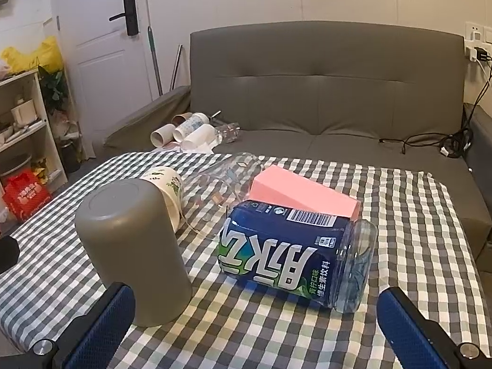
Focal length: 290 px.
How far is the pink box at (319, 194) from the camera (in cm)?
26.9
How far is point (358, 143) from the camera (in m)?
0.984
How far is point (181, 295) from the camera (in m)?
0.215
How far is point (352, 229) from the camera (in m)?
0.190
